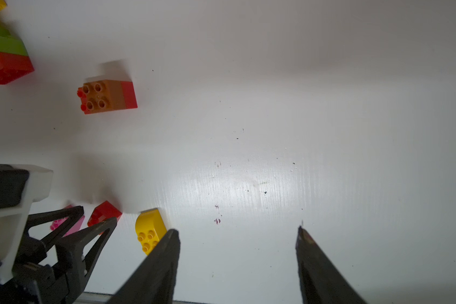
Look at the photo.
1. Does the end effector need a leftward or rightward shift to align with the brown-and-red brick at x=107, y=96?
left
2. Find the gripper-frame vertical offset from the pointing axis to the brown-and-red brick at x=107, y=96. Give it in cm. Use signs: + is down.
-3.8
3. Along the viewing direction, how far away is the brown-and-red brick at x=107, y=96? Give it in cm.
20.3
